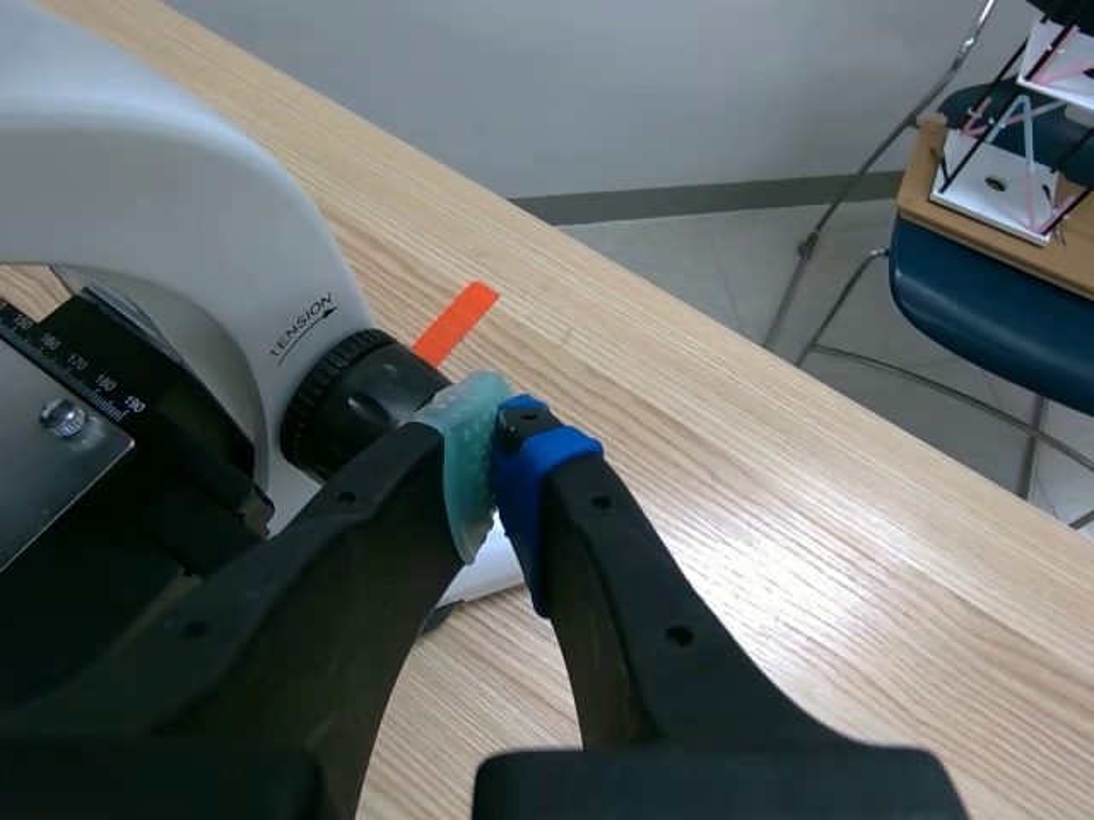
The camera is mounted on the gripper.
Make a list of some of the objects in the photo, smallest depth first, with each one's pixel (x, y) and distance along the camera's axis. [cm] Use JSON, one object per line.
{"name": "white microscope", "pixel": [214, 316], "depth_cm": 16.6}
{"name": "wooden board", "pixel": [894, 591], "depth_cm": 35.3}
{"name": "orange tape strip", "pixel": [476, 299], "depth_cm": 41.2}
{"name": "blue chair", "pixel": [1024, 328], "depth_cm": 83.9}
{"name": "wooden board", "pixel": [1070, 265], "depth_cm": 87.2}

